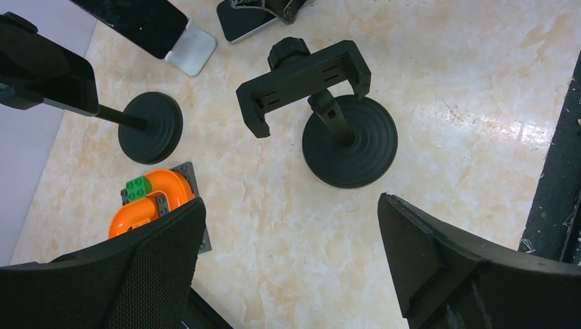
Q1. Between point (203, 303) and point (476, 35), how far is it?
A) 23 cm B) 94 cm C) 47 cm D) 11 cm
A1. C

Q2. Can you tell how far point (203, 303) is from the camera?
A) 23 cm B) 39 cm C) 64 cm D) 107 cm
A2. B

Q3. Which has the larger distance to the camera, point (503, 77) or point (364, 29)?
A) point (503, 77) B) point (364, 29)
A3. B

Q4. Now find how far point (118, 27) is from point (406, 194).
A) 98 cm B) 63 cm C) 40 cm D) 26 cm
A4. C

Q5. How much distance separates the camera from point (406, 194)?
A) 33 cm B) 9 cm C) 4 cm D) 17 cm
A5. A

Q6. Depth-wise, point (537, 73) or point (118, 27): which comes first?
A) point (118, 27) B) point (537, 73)
A6. B

Q7. At what distance from the camera does point (476, 35) appear?
A) 19 cm B) 33 cm
A7. B

